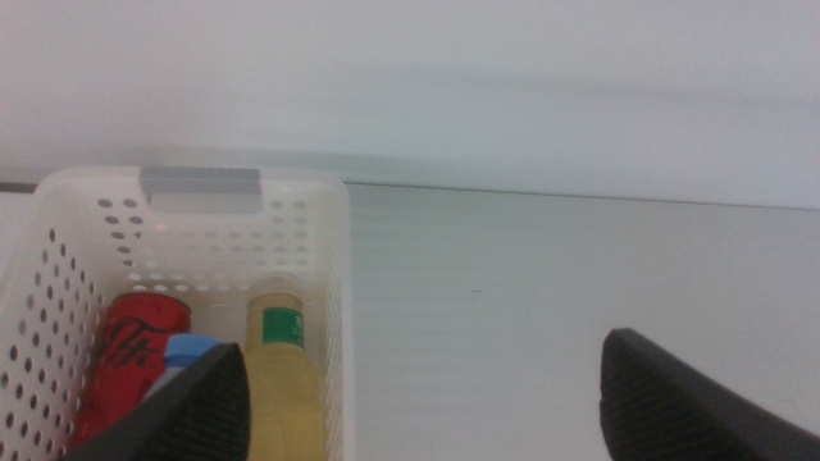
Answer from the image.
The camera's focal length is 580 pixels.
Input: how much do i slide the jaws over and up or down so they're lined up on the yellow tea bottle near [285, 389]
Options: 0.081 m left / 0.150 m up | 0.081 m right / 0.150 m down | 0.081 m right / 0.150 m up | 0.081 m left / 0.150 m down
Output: 0.081 m left / 0.150 m down
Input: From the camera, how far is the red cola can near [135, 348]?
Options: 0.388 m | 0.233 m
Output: 0.388 m
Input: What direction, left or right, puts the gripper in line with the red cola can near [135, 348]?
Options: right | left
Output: left
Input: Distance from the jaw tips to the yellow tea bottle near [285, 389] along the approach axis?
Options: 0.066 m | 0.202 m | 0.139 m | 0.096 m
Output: 0.202 m
